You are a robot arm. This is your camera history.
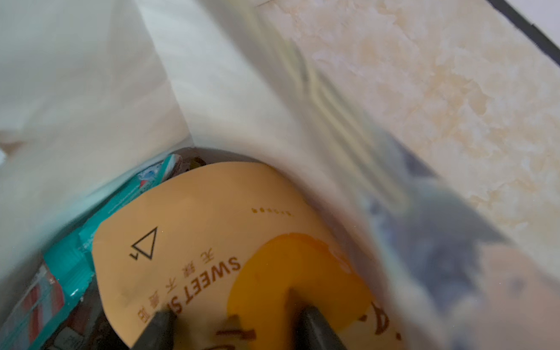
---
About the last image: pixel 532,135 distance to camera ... 37.8 centimeters
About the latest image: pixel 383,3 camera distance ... 32.0 centimeters
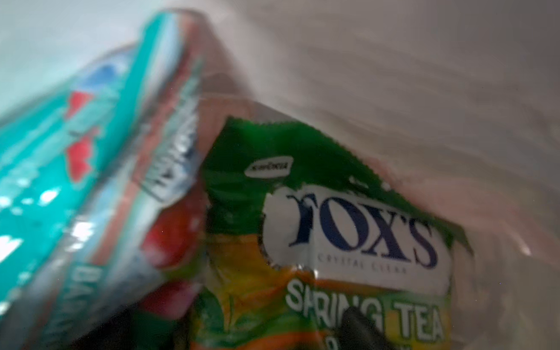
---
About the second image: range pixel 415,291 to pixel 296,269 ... 5.2 centimeters
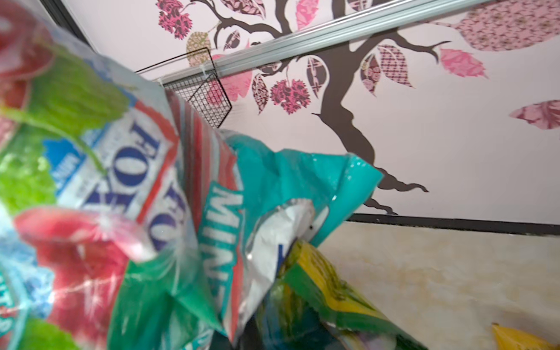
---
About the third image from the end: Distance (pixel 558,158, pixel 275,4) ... 36.9 centimeters
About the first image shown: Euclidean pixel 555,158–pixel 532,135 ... 4.0 centimeters
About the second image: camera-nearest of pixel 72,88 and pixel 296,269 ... Pixel 72,88
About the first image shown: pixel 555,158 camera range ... 38.7 centimeters
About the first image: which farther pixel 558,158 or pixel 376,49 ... Pixel 558,158
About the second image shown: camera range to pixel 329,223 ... 11.3 centimeters
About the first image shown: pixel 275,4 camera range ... 28.0 centimeters
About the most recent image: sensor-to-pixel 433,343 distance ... 50.9 centimeters
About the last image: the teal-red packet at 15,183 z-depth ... 5.0 centimeters
